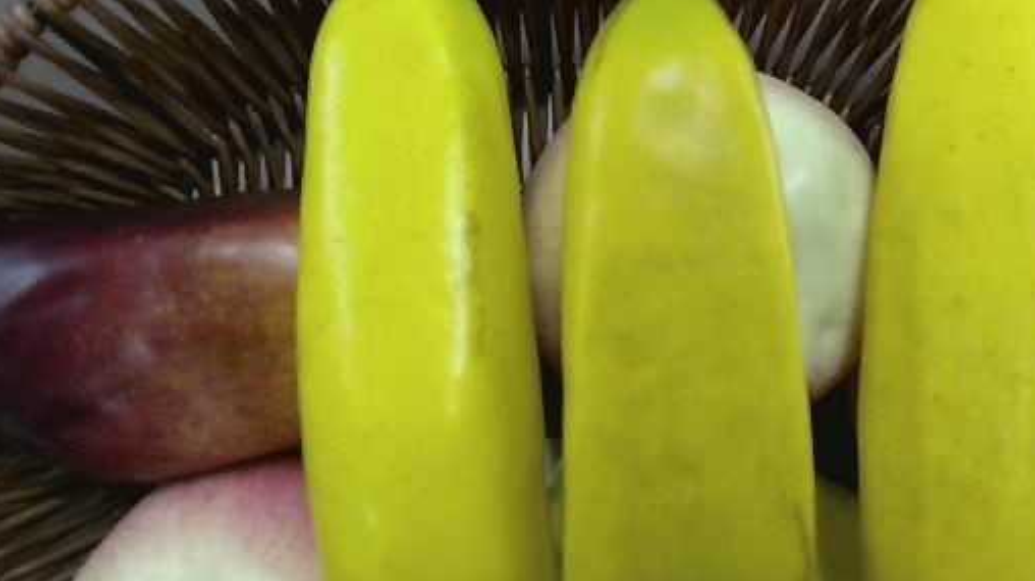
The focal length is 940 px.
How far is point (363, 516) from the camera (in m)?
0.15
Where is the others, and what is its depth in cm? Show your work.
Location: (418, 357)
Opposite edges: (297, 331), (531, 310)
Apparent span = sqrt((531 - 297)**2 + (331 - 310)**2) = 235 px
Physical span ~ 4.0 cm
Distance from the camera = focal length * physical span / apparent span = 940 * 4.0 / 235 = 16.0 cm
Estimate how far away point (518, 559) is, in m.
0.15
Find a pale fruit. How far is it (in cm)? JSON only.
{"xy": [824, 196], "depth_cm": 18.1}
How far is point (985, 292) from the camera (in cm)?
15.6
